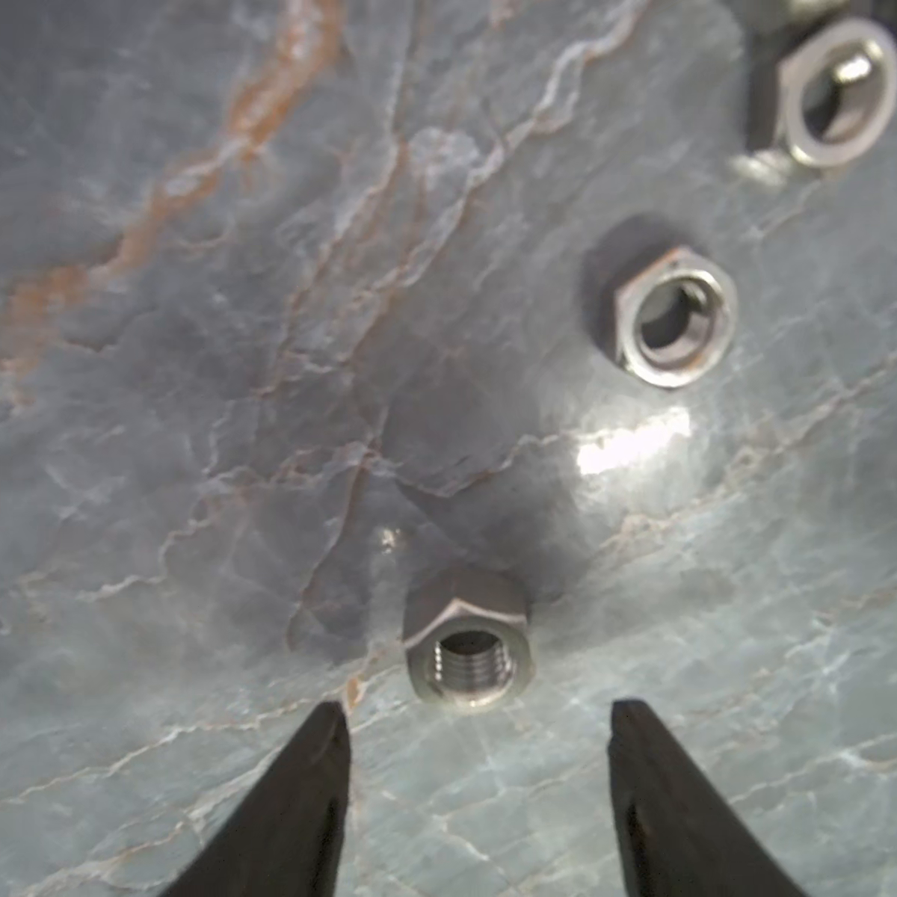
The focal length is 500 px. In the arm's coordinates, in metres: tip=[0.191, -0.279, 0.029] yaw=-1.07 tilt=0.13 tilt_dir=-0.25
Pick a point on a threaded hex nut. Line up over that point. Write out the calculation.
Threaded hex nut: pixel (467, 655)
Spot straight below the gripper: (469, 683)
Gap right in the image ~ 0.001 m
Gap up in the image ~ 0.003 m
Image right, in the arm's axes = (cos(yaw), sin(yaw)) = (cos(-1.07), sin(-1.07)) = (0.480, -0.877)
Image up, in the arm's axes = (-sin(yaw), cos(yaw)) = (0.877, 0.480)
Move = gap right * image right + gap up * image up = 0.001 * (0.480, -0.877) + 0.003 * (0.877, 0.480) = (0.003, 0.001) m
Target = tip + move = (0.191, -0.279) + (0.003, 0.001) = (0.194, -0.278) m
Distance to move = sqrt(0.003**2 + 0.001**2) = 0.003 m
Lined up already (within 0.02 m)? 0.003 < 0.02, so yes
